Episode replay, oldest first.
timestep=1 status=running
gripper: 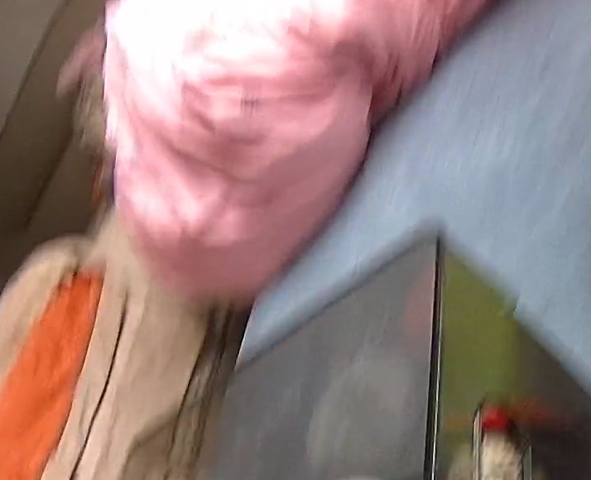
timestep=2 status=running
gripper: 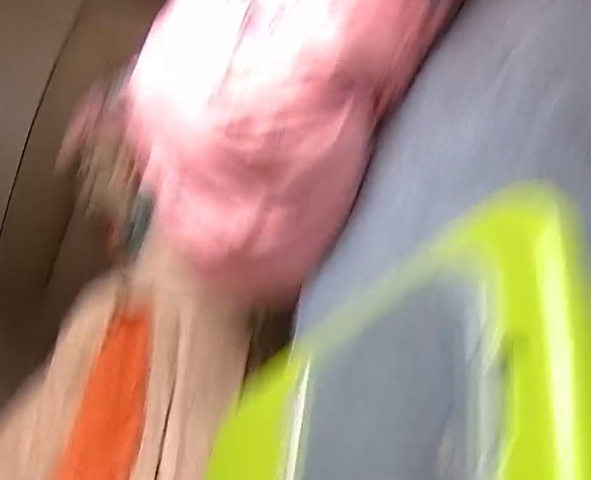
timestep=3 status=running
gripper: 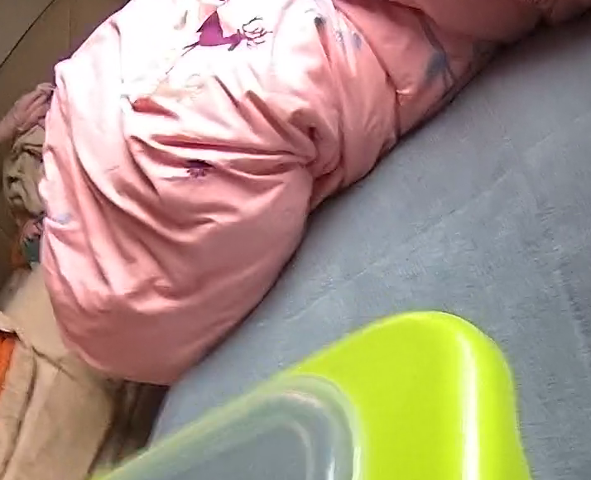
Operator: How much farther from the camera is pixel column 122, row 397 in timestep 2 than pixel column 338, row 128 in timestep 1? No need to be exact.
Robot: 38 cm
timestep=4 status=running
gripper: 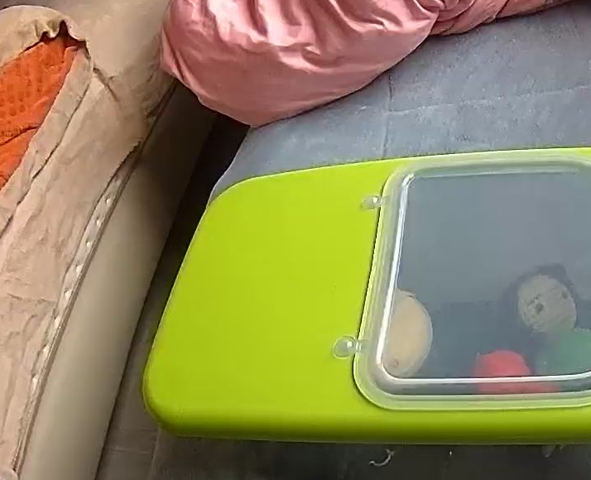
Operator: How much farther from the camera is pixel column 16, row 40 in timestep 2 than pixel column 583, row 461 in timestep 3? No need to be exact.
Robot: 175 cm
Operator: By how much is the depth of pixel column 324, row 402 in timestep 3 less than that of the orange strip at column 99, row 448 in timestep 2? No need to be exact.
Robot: 75 cm
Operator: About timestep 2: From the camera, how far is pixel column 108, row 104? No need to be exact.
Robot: 188 cm
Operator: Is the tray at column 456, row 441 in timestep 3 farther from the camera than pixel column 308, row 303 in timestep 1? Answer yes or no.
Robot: No
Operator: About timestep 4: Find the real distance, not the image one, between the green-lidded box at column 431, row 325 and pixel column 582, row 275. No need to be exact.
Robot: 10 cm
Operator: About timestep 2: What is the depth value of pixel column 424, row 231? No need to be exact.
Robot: 64 cm
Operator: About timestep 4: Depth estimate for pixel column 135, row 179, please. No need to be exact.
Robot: 115 cm
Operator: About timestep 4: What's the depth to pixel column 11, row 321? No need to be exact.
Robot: 79 cm
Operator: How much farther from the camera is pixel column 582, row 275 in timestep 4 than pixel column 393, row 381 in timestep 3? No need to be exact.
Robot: 19 cm
